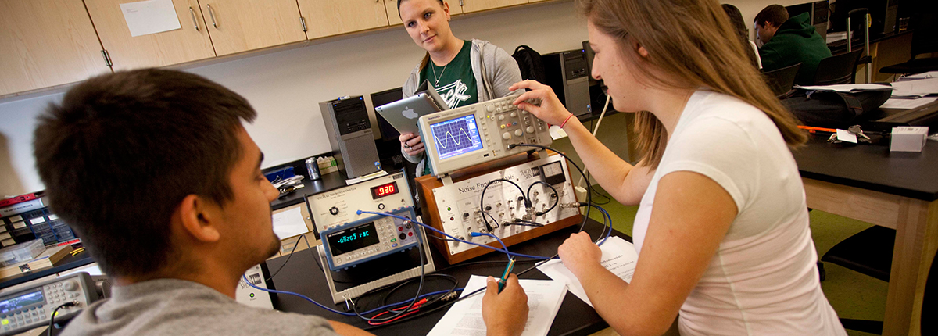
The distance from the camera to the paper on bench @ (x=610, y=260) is 1.12m.
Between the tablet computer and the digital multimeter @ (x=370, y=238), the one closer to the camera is the digital multimeter.
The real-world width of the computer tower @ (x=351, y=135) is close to 0.21m.
